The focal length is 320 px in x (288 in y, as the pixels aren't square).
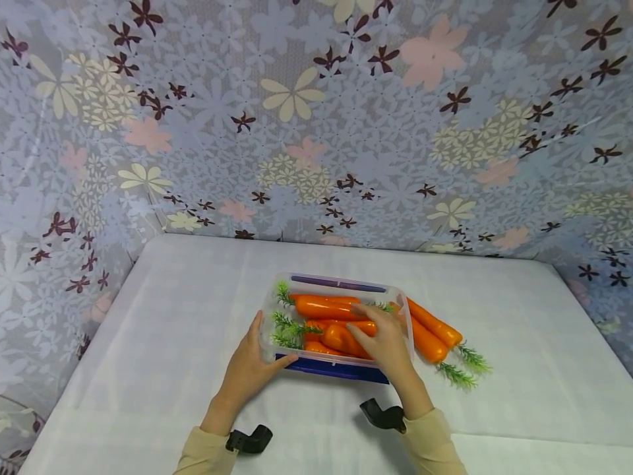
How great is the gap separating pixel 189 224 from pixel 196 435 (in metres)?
0.49

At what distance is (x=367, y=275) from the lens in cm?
75.1

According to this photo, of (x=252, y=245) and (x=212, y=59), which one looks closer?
(x=212, y=59)

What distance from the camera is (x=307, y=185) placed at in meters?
0.62

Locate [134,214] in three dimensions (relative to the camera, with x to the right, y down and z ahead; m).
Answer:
(-0.401, -0.057, 0.680)

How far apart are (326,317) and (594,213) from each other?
1.914 ft

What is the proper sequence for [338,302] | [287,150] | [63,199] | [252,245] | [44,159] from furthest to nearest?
[252,245], [338,302], [287,150], [63,199], [44,159]

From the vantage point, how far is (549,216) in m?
0.70

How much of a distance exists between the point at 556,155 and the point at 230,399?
27.73 inches

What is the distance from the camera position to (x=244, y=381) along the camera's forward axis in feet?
1.58

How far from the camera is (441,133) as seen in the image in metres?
0.52

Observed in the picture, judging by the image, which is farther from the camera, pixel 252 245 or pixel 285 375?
pixel 252 245

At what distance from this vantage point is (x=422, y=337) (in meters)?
0.62

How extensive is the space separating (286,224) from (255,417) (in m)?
0.43

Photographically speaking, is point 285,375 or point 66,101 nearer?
point 66,101

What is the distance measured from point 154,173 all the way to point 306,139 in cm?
31.6

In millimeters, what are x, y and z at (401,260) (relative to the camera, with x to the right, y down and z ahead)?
(210, 62, 807)

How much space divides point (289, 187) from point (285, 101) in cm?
19.4

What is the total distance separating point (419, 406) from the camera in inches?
16.83

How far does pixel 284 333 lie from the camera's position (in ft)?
1.82

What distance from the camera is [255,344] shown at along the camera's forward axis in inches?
20.29

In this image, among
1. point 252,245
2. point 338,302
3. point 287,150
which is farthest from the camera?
point 252,245

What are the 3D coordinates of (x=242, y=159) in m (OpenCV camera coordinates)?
(-0.135, -0.158, 0.570)
